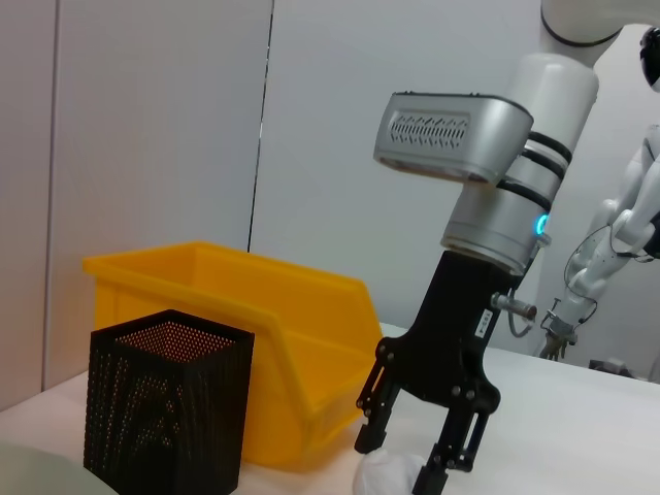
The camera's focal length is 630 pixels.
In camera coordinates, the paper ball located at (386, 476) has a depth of 395 mm.
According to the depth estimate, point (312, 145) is 843 mm from the camera.
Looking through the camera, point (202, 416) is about 370 mm away.
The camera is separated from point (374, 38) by 805 mm.
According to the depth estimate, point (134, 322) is 403 mm from the camera.
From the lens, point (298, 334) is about 555 mm away.
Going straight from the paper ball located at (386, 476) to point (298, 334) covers 184 mm.
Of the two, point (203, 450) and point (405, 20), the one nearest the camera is point (203, 450).
